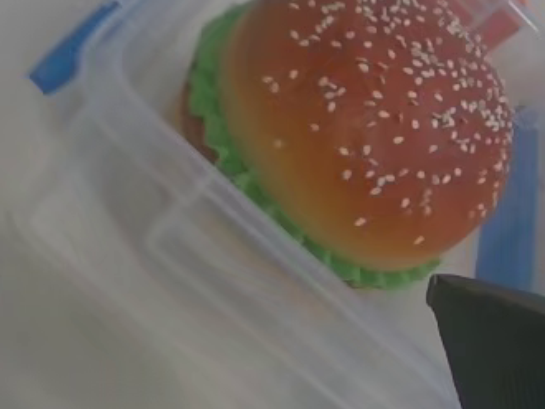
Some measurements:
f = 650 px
- toy hamburger pixel: (365,114)
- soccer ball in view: N
- camera-to-pixel (476,291) distance: 3.8 inches
